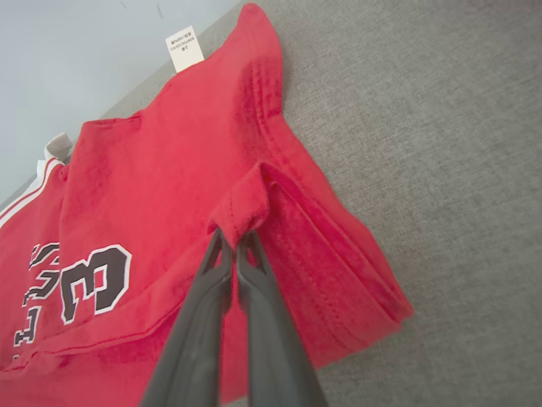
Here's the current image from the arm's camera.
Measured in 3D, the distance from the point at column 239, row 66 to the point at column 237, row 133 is 51 millimeters.
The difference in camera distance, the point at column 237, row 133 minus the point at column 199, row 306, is 96 millimeters.
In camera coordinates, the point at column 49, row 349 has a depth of 158 millimeters.
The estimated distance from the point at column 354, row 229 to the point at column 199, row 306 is 78 millimeters.
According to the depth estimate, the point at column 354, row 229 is 122 millimeters from the camera.
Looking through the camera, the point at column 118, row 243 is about 189 millimeters away.
